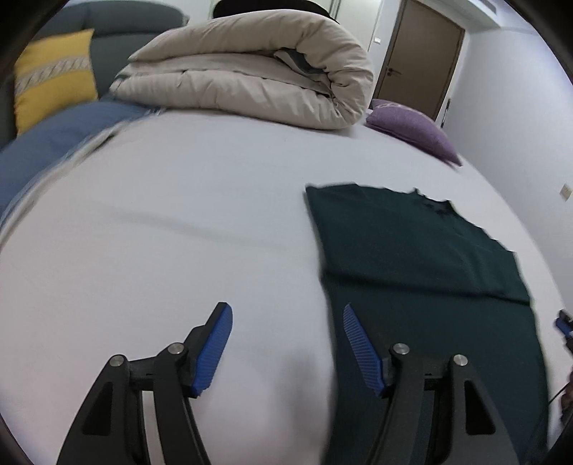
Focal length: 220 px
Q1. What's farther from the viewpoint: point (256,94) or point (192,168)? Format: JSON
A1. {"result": "point (256,94)"}

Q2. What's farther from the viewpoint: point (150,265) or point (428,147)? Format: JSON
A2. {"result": "point (428,147)"}

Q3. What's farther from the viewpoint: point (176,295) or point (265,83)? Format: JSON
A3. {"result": "point (265,83)"}

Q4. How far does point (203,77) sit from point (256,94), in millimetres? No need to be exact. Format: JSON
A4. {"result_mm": 171}

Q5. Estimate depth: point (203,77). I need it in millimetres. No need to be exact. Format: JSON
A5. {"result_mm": 432}

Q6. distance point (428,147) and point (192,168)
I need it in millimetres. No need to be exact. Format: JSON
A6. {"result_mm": 801}

